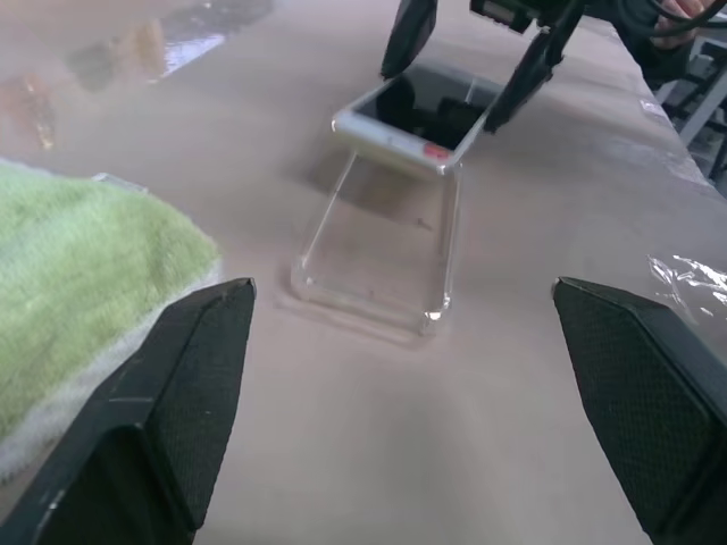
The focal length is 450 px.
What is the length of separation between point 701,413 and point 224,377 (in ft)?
0.240

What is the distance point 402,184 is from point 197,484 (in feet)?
0.585

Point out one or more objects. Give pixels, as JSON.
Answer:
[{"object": "clear plastic phone case", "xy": [381, 259]}]

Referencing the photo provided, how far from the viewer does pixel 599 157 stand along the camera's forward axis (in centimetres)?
28.4

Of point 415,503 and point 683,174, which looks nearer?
point 415,503

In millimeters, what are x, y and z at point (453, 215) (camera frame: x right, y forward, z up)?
(42, 210, 27)

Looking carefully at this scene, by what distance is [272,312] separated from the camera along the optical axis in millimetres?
151

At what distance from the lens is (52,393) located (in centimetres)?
10.0

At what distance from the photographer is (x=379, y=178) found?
0.733ft

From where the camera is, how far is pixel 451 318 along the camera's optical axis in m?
0.163

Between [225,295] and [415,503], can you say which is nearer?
[225,295]

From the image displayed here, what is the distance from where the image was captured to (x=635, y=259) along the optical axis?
20.7cm

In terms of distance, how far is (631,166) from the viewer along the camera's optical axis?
11.11 inches

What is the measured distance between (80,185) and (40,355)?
0.205 feet

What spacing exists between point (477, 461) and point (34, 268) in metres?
0.124

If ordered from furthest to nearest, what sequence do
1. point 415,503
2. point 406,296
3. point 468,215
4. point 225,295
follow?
point 468,215
point 406,296
point 415,503
point 225,295

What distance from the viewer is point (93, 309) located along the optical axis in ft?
0.384

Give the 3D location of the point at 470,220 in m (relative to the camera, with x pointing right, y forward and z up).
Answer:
(0.050, 0.210, 0.025)
